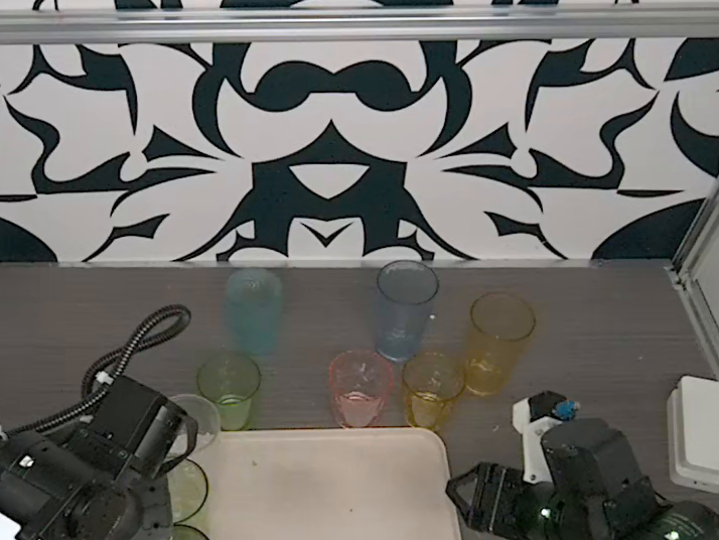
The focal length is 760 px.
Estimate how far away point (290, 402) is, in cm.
106.1
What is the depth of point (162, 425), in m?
0.59
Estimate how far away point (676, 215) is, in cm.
121.4
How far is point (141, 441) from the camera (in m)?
0.58
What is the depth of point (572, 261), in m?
1.29
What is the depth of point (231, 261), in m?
1.28
